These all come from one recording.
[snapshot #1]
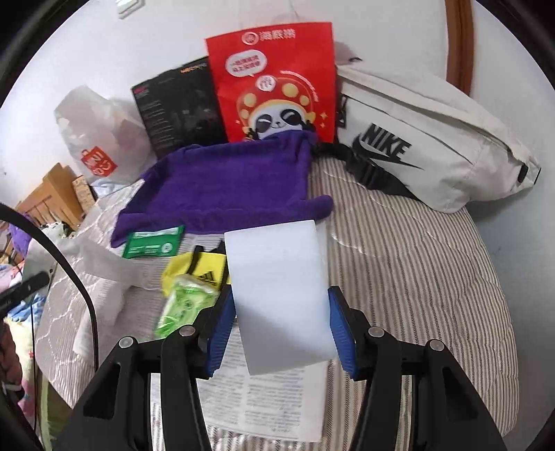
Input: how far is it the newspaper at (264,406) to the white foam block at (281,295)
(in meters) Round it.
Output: about 0.14 meters
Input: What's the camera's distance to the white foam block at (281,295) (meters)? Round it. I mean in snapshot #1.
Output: about 0.10 meters
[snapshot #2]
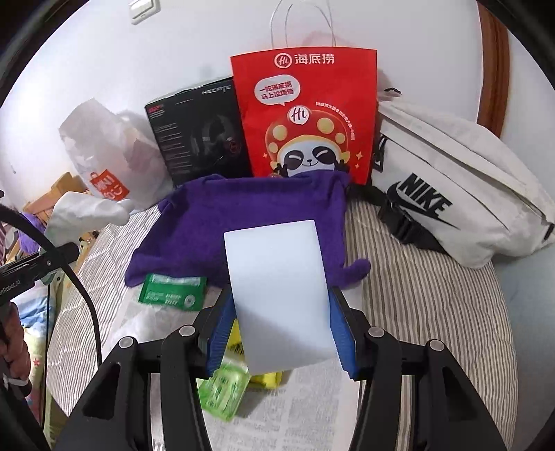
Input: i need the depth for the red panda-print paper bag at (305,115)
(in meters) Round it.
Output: about 0.31 meters
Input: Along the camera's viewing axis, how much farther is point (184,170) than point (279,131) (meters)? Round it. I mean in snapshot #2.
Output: about 0.09 meters
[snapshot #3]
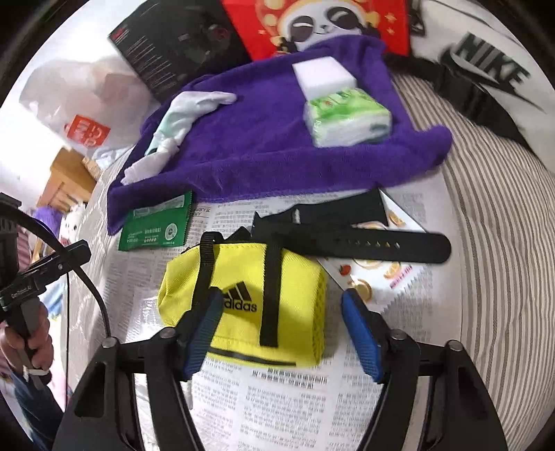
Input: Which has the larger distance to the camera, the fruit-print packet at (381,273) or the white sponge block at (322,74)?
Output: the white sponge block
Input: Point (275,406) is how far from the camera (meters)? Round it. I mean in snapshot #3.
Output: about 0.10 meters
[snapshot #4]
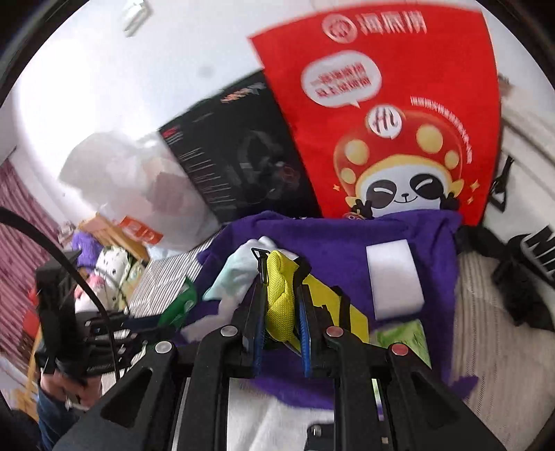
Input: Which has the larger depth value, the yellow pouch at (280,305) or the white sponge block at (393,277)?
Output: the white sponge block
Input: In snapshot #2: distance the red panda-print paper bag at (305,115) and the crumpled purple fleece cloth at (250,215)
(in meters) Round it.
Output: about 0.20 meters
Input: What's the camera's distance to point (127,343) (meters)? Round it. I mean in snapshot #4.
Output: about 0.15 meters
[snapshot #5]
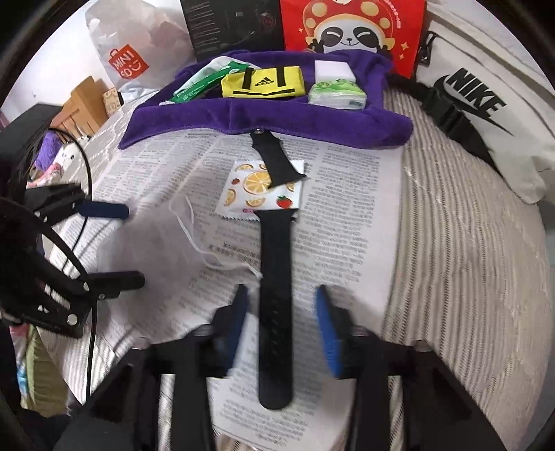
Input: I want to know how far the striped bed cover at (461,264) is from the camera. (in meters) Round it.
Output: about 0.12 meters
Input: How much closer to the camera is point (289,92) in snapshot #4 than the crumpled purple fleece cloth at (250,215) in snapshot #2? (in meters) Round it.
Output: 0.20 meters
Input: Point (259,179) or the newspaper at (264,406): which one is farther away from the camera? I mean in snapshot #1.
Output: point (259,179)
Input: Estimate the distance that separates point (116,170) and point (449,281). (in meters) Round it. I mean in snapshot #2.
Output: about 0.65 meters
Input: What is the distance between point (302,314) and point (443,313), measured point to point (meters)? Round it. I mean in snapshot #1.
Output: about 0.20 meters
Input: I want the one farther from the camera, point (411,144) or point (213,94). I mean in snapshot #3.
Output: point (213,94)
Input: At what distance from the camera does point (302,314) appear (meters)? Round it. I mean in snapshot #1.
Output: about 0.11 meters
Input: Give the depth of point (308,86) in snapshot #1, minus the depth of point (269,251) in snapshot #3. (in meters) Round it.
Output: 0.20 meters
